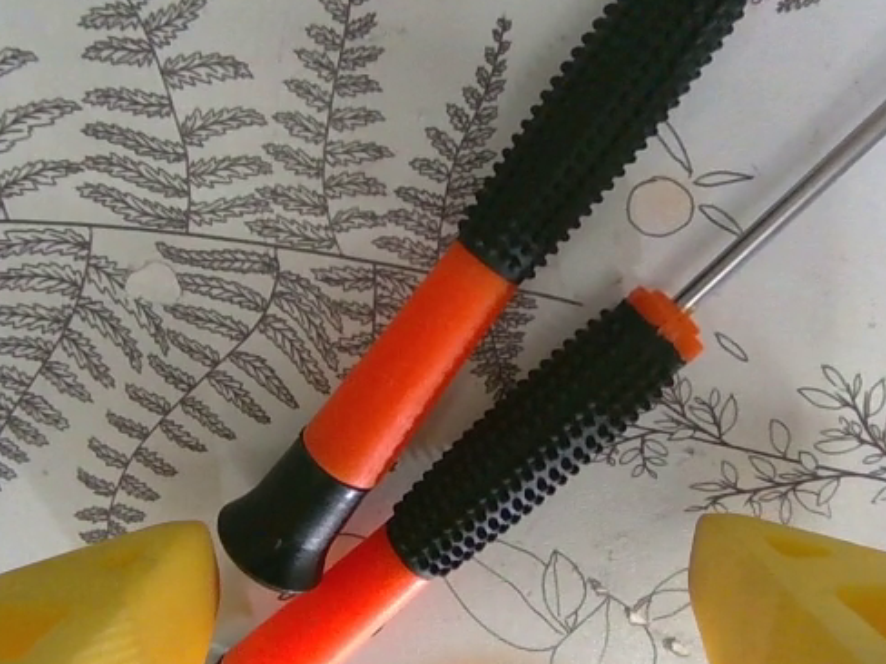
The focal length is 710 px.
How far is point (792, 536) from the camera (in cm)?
8.2
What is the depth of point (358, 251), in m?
0.093
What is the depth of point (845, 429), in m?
0.096
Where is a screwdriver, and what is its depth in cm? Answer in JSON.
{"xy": [649, 48], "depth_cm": 7.7}
